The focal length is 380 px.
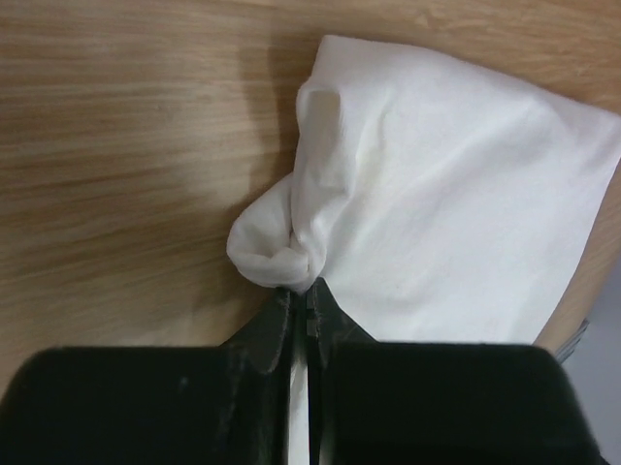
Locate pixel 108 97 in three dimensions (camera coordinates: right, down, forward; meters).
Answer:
(-0.050, -0.034, 0.093)

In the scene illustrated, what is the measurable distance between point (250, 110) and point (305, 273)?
56 mm

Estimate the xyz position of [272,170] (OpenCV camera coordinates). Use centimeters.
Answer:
(-1.4, -2.2, 13.3)

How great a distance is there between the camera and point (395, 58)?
131mm

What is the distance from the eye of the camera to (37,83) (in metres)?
0.084

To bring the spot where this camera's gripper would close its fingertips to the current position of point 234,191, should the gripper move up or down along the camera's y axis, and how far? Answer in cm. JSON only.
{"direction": "up", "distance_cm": 3.3}

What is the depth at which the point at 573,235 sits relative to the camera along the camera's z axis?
28.4cm

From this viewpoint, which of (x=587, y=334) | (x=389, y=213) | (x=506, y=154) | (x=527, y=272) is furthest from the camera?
(x=587, y=334)

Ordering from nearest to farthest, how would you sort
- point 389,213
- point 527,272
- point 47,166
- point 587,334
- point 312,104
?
point 47,166 → point 312,104 → point 389,213 → point 527,272 → point 587,334

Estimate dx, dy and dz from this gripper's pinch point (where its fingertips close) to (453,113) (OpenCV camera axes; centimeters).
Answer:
(6.2, -6.8, 0.6)

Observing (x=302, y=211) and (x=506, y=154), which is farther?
(x=506, y=154)

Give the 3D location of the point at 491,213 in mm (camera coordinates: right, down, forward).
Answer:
(98, -11, 205)

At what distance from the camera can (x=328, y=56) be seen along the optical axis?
0.120 metres

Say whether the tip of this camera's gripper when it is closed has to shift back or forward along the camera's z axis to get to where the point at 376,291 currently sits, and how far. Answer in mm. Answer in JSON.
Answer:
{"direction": "forward", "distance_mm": 22}

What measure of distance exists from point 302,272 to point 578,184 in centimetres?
22.4

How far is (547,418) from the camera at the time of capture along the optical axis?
30 millimetres

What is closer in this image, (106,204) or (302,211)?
(106,204)

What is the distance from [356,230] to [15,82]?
0.111 meters

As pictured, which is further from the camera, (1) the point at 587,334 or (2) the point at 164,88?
(1) the point at 587,334

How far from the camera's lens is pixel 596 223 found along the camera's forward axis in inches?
16.89

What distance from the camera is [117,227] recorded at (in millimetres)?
109

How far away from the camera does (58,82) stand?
0.086m

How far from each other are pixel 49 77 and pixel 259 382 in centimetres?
8.5

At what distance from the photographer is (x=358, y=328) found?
0.294 ft

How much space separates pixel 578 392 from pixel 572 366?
0.056 meters

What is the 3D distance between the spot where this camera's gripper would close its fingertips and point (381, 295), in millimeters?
44

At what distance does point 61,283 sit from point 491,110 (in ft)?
0.582
